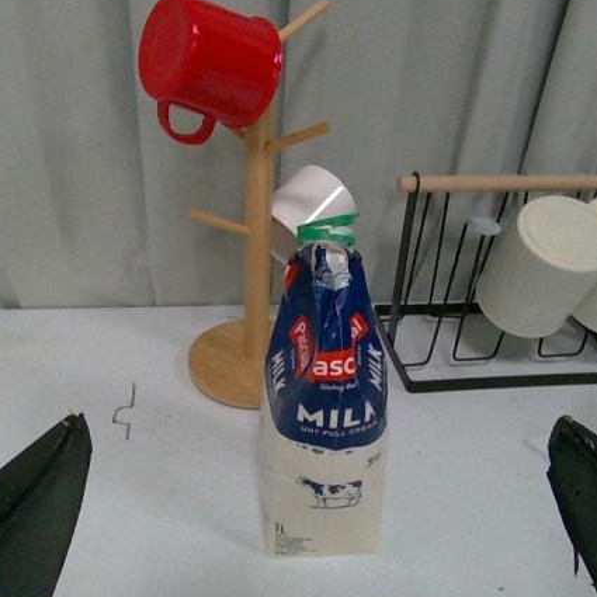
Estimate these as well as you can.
The Euclidean distance from the gripper fingertips to the wooden mug tree is 16.5 inches.
Distance from the claw tips to the small white cup @ 312,195 is estimated at 15.0 inches.
